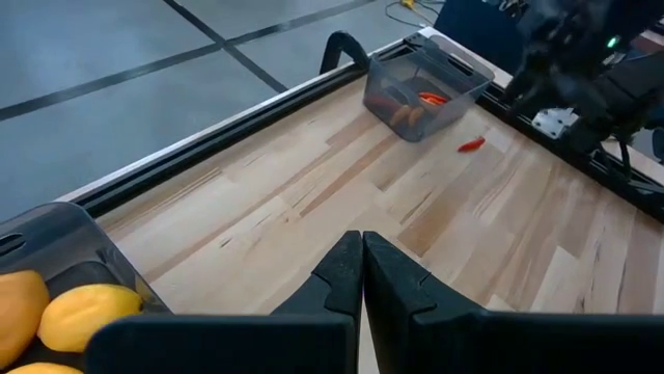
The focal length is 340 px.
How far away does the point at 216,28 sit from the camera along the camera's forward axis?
86.12 inches

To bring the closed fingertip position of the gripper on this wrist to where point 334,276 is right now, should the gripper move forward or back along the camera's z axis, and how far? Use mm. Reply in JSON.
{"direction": "back", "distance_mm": 37}

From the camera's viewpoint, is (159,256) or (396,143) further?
(396,143)

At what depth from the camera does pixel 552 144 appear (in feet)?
1.956

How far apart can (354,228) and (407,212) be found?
81 mm

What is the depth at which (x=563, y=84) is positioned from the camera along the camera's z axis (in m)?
0.376

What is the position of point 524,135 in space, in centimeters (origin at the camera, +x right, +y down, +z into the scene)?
(35.1, -10.0, 61.5)

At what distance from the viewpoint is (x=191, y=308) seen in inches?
12.39

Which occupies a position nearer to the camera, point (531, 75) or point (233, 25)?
point (531, 75)

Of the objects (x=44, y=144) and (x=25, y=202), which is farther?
(x=44, y=144)

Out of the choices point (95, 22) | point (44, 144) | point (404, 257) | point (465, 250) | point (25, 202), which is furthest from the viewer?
point (95, 22)

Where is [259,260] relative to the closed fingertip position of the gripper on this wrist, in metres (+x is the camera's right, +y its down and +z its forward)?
(-0.089, 0.056, 0.249)

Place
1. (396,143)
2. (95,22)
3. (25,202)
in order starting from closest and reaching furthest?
1. (396,143)
2. (25,202)
3. (95,22)

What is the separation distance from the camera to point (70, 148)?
1.413 meters

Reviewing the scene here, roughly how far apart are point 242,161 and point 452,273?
296mm

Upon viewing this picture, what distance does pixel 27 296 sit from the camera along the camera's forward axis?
0.830 feet

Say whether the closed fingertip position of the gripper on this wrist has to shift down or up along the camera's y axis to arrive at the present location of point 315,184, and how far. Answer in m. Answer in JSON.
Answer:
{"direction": "up", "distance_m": 0.026}

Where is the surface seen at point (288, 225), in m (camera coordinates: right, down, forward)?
(-0.052, 0.042, 0.392)

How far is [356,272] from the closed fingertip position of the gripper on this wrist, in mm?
35

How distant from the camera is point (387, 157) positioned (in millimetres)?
498

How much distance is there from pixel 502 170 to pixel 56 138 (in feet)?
5.656

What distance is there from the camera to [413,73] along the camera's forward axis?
0.655 metres

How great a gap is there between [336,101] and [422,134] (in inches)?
5.88

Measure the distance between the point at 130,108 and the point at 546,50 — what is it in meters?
1.760

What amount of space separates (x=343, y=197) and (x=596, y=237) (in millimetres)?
386

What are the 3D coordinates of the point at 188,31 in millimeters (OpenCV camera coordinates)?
(-918, -994, 2100)

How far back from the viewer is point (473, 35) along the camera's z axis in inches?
59.05
